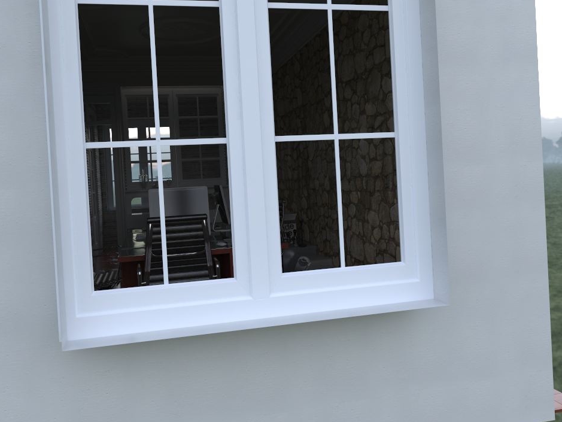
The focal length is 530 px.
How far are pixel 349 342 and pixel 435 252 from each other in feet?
1.79

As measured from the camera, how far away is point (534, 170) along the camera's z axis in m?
2.58

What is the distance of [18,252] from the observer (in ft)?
6.68

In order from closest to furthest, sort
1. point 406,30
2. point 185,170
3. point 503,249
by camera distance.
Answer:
point 406,30
point 503,249
point 185,170

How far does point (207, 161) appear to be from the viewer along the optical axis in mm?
8013

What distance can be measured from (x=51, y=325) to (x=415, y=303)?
4.84ft

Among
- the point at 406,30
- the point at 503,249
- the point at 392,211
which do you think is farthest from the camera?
the point at 392,211

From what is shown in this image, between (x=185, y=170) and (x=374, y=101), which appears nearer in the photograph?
(x=374, y=101)

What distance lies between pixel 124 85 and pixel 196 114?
114 cm

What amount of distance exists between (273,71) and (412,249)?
5.69 metres

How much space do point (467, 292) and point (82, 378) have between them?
173 centimetres

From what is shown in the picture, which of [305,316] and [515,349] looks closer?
[305,316]

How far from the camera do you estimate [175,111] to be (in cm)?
783

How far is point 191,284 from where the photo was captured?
2090 mm

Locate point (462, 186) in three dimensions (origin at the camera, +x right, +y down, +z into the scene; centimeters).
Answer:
(85, -12, 249)

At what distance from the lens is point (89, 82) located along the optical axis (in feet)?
23.7

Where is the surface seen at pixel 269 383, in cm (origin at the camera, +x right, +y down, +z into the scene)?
(-5, 74, 230)

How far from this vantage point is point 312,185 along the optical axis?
618 centimetres

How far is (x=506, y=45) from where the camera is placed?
2.52 m

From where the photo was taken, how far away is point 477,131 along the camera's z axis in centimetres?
250

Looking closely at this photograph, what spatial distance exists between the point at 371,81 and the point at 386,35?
1.43 ft

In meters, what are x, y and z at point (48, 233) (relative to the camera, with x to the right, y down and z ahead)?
(-0.90, 0.09, 2.06)

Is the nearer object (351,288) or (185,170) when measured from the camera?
(351,288)
